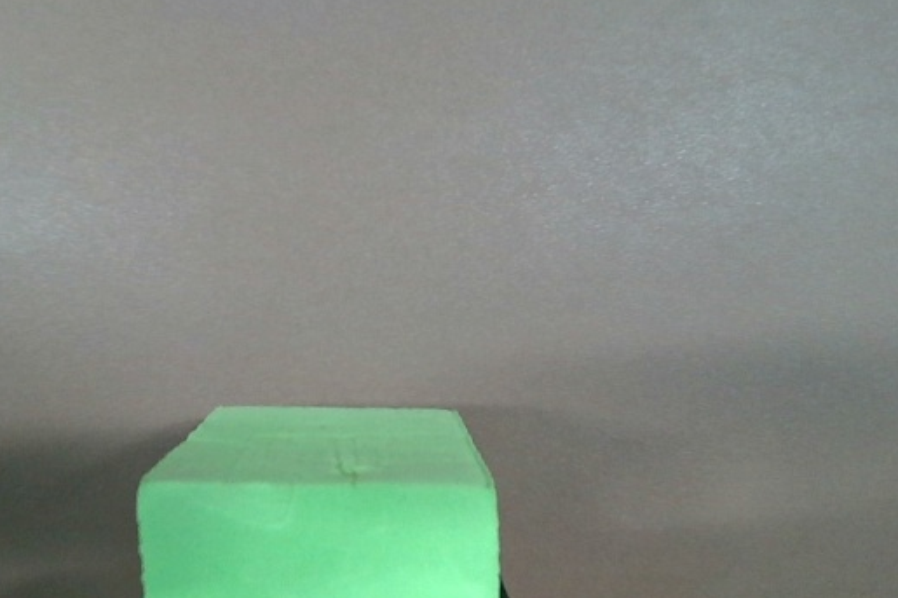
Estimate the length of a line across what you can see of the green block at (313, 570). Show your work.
Actual size ≈ 5.5 cm
Endpoints: (143, 570), (497, 570)
Apparent size = 497 − 143 = 354 px
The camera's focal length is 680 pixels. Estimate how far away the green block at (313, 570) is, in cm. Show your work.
Distance from the camera = focal length × actual size ÷ apparent size = 680 × 5.5 ÷ 354 = 10.6 cm
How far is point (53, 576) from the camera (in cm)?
19.8
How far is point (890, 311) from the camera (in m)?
0.200
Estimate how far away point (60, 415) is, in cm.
19.7
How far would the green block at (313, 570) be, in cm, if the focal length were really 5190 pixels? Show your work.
Distance from the camera = focal length × actual size ÷ apparent size = 5190 × 5.5 ÷ 354 = 80.6 cm
